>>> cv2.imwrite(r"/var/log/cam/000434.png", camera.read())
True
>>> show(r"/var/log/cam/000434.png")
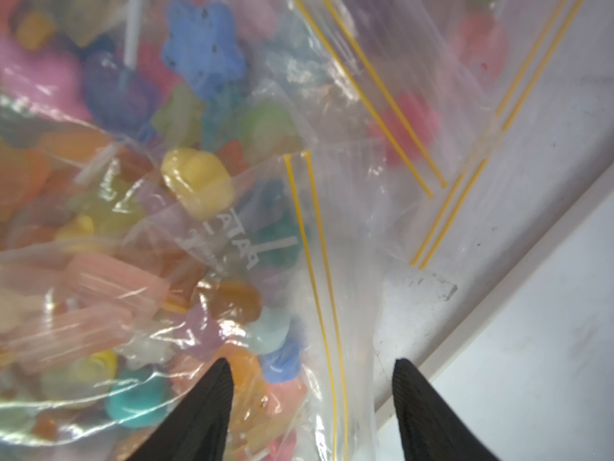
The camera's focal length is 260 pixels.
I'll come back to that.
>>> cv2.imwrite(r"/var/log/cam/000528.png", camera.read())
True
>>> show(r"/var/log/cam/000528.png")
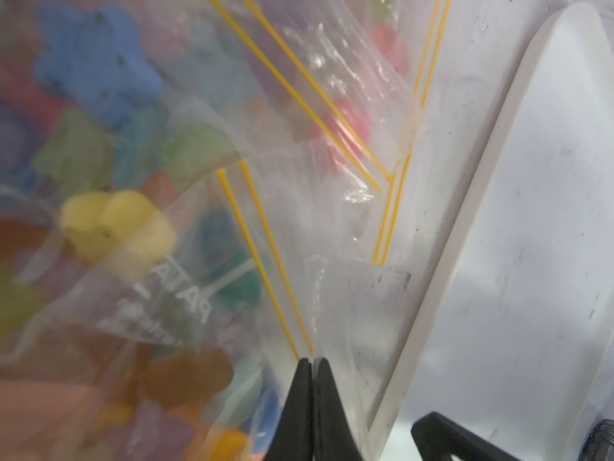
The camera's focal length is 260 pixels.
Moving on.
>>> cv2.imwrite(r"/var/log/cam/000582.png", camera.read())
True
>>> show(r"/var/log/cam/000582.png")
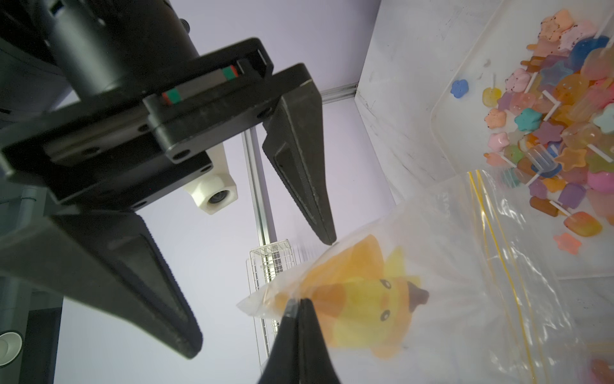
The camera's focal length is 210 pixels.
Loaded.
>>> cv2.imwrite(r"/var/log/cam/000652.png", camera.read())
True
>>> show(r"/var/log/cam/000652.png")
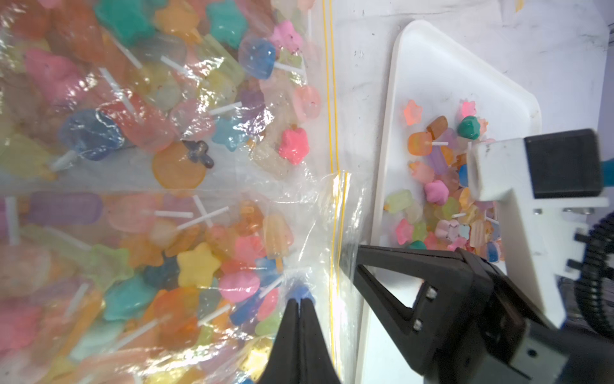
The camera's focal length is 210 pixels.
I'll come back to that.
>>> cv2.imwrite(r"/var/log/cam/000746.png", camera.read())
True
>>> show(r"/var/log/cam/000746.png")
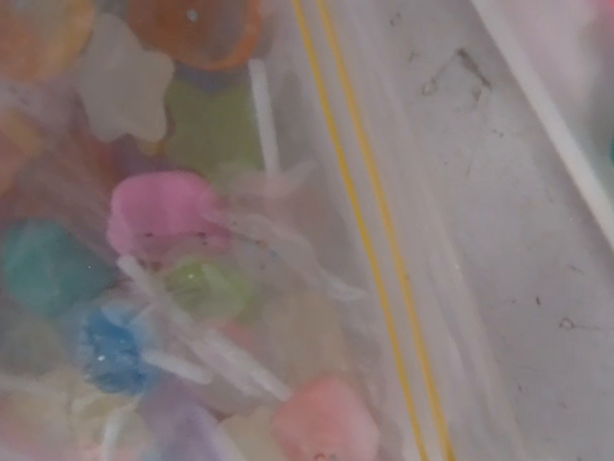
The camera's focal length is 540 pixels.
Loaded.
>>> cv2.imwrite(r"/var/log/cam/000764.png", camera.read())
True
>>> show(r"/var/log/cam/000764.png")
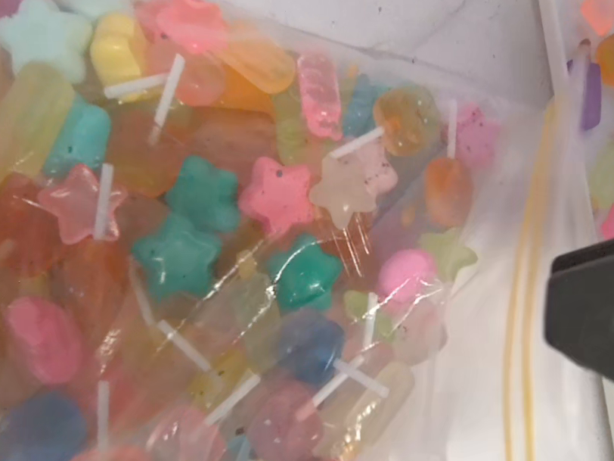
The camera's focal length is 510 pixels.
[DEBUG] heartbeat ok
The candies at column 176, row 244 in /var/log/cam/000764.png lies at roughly sixteen centimetres from the camera.
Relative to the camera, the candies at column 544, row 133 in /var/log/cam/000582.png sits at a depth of twenty-three centimetres.
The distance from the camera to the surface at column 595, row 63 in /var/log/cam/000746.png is eight centimetres.
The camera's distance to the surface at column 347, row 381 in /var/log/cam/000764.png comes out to sixteen centimetres.
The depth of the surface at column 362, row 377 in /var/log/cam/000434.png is thirteen centimetres.
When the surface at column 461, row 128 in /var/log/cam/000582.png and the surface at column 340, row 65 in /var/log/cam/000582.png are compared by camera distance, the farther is the surface at column 340, row 65 in /var/log/cam/000582.png.
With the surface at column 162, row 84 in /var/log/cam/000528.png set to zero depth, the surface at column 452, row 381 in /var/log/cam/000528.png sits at ten centimetres.
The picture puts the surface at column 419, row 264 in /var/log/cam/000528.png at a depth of thirteen centimetres.
